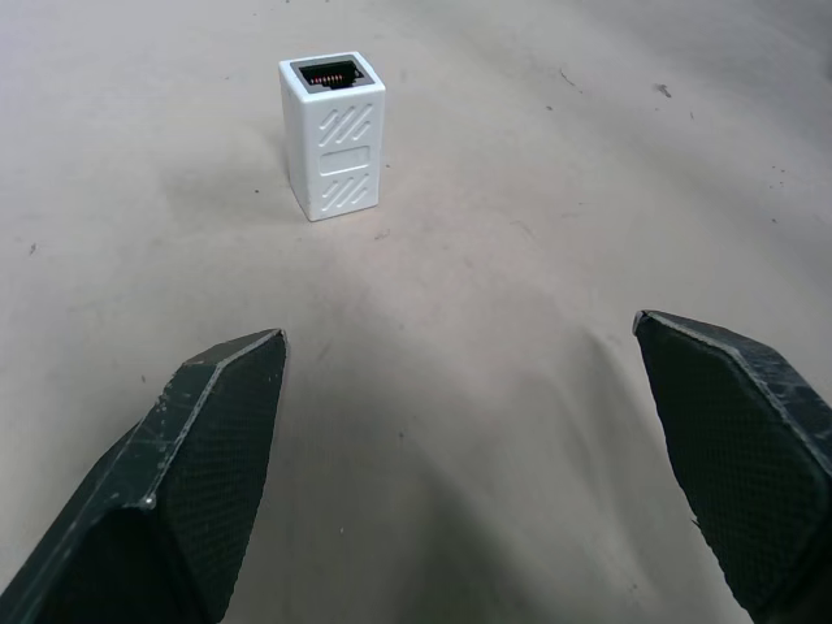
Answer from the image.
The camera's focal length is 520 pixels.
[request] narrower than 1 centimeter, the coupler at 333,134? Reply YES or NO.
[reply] NO.
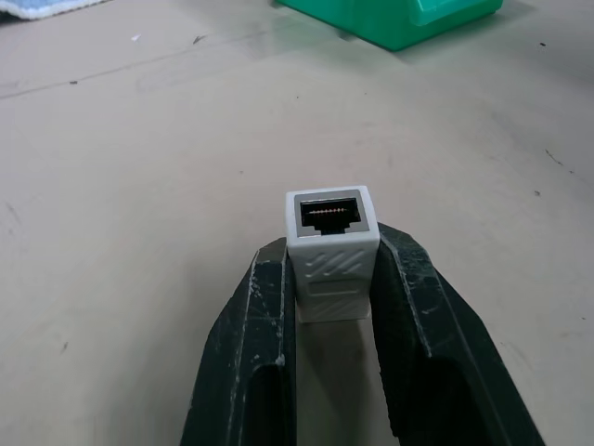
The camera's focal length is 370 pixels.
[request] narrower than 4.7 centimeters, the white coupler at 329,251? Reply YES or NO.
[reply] YES.
